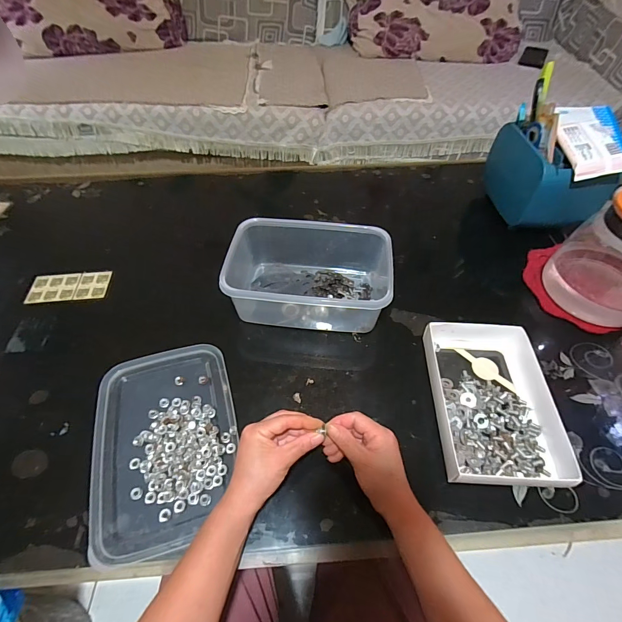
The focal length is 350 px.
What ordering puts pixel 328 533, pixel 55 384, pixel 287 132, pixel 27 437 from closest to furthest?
pixel 328 533, pixel 27 437, pixel 55 384, pixel 287 132

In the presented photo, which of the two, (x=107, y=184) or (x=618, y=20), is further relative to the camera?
(x=618, y=20)

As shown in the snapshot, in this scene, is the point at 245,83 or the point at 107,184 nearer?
the point at 107,184

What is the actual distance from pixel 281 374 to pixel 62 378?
307 millimetres

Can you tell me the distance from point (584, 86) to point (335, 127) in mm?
854

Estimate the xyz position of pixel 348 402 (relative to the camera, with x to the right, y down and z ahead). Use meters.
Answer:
(0.051, 0.123, 0.474)

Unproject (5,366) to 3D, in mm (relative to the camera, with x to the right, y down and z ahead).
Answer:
(-430, 77, 493)

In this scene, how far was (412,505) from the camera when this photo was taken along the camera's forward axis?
0.356m

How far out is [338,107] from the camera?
1140mm

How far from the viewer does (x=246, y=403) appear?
1.544 ft

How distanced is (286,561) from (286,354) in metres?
0.248

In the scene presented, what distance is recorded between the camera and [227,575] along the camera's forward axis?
32.9cm

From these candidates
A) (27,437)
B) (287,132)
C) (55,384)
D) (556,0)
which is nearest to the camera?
(27,437)

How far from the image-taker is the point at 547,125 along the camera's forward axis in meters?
0.577

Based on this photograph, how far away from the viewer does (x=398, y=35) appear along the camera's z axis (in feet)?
4.109

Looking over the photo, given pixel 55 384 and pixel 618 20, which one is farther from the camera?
pixel 618 20

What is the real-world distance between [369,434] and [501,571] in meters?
0.597

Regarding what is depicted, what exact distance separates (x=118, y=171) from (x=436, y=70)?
1.220m

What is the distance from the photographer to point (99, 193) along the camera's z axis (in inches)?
29.50

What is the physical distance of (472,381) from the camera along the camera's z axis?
479 mm

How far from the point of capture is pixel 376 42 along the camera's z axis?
1.294 metres

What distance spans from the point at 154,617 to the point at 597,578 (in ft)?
2.826

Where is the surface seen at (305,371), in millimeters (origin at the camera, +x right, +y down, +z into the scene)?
(-8, 87, 502)
